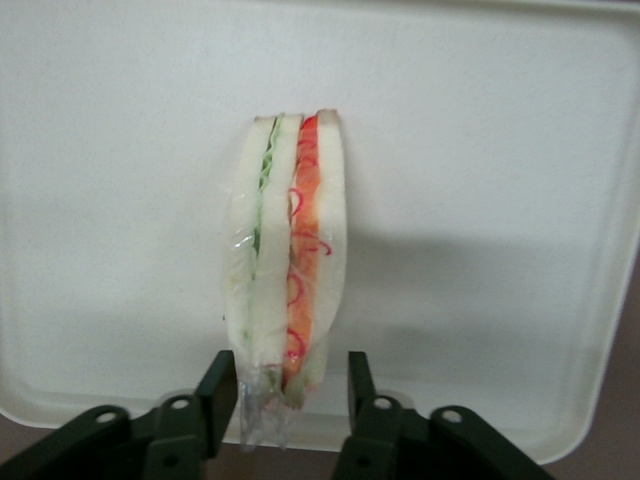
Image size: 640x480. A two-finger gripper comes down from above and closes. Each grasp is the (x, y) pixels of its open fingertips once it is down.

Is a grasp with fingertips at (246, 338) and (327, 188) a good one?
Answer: No

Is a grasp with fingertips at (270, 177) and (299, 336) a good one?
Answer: No

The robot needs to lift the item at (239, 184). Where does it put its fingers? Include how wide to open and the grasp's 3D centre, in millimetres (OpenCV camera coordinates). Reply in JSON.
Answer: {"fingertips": [[203, 258], [368, 262]], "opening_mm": 72, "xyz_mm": [-16, 7, 169]}

